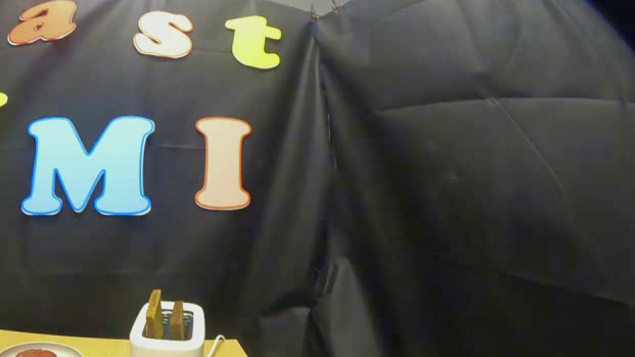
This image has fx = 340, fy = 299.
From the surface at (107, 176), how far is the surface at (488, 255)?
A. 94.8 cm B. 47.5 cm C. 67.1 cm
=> A. 94.8 cm
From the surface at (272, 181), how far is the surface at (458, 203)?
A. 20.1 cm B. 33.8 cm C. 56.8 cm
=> C. 56.8 cm
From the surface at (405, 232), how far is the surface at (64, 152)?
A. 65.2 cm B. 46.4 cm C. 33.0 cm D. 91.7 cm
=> D. 91.7 cm
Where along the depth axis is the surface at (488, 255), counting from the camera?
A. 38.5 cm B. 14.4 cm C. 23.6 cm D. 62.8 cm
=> D. 62.8 cm
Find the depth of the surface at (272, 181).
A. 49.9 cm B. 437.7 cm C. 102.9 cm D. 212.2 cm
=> C. 102.9 cm
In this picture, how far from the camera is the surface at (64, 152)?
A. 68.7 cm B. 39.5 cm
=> A. 68.7 cm
